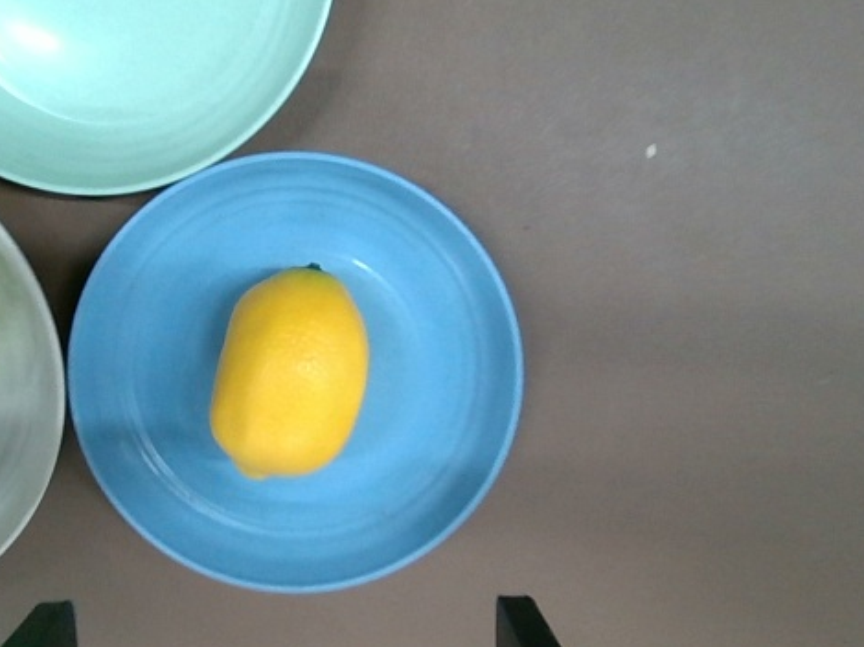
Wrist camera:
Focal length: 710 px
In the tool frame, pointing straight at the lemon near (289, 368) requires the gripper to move up.
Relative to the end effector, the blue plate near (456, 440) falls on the right.
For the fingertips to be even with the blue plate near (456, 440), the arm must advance 171mm.
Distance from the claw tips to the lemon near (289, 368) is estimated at 124mm.
